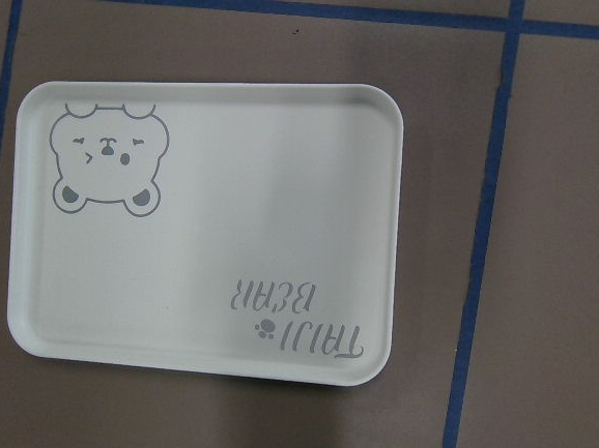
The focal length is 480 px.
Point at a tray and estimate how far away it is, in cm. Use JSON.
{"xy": [209, 228], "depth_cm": 37.7}
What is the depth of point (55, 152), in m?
0.393
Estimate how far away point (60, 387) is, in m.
0.395
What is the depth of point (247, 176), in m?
0.373
